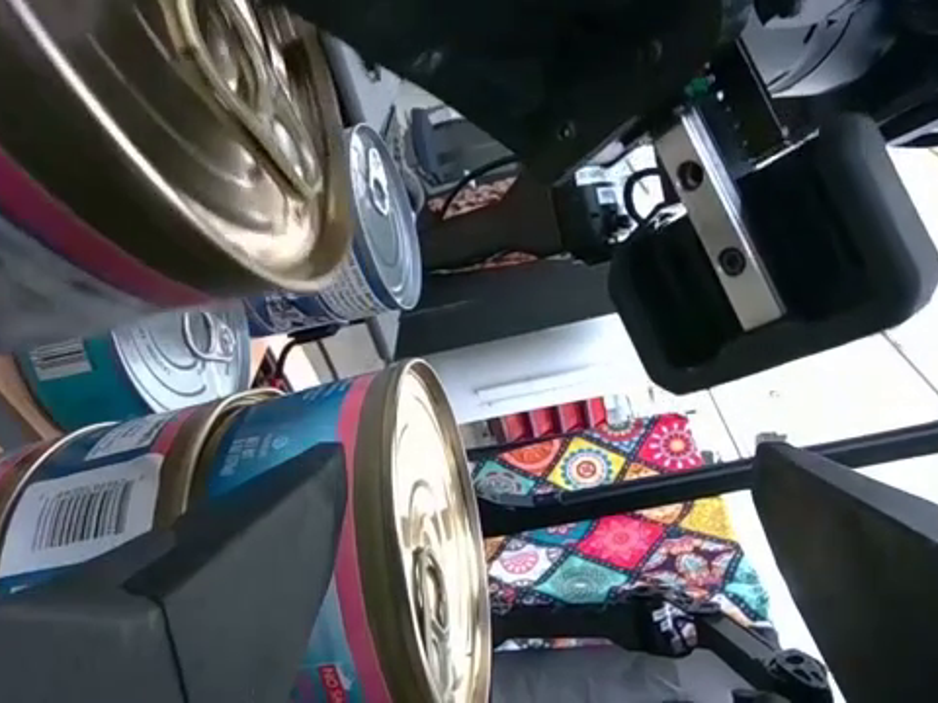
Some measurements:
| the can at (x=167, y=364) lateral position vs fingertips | Left 11.9 centimetres |
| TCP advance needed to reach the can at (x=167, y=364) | 9.7 centimetres |
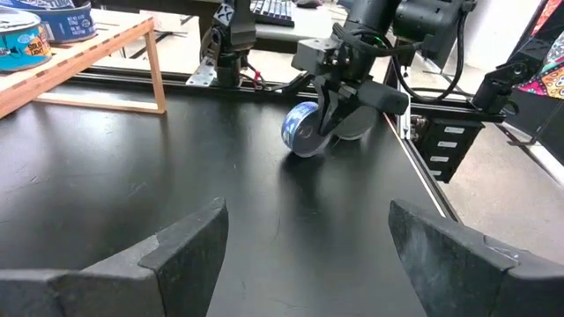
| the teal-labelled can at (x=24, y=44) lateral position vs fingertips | Left 23.6 centimetres |
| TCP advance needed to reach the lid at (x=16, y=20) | 18.4 centimetres |
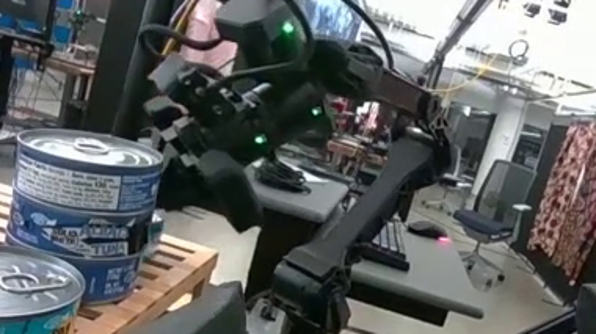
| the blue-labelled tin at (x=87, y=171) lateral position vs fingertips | Left 17.7 centimetres |
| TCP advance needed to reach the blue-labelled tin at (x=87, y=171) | 19.3 centimetres |
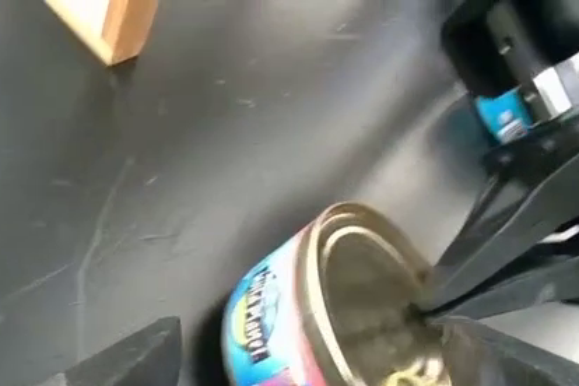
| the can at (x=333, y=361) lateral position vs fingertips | Right 0.6 centimetres |
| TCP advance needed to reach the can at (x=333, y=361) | 1.0 centimetres |
